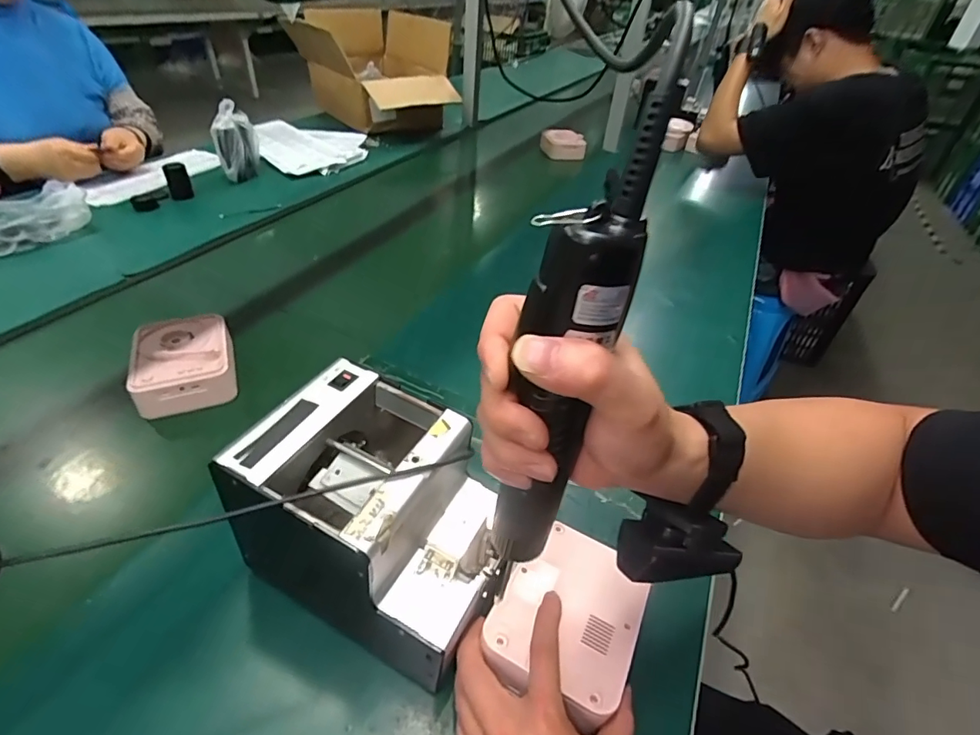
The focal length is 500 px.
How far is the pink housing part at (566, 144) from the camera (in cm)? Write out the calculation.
Endpoints: (539, 144), (587, 144)
Real span ≈ 13.2 cm
Span in the image = 587 − 539 = 48 px
Depth = focal length × real span ÷ span in the image = 500 × 13.2 ÷ 48 = 137.5 cm
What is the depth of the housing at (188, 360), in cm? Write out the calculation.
Endpoints: (125, 381), (237, 381)
Real span ≈ 13.0 cm
Span in the image = 237 − 125 = 112 px
Depth = focal length × real span ÷ span in the image = 500 × 13.0 ÷ 112 = 58.0 cm
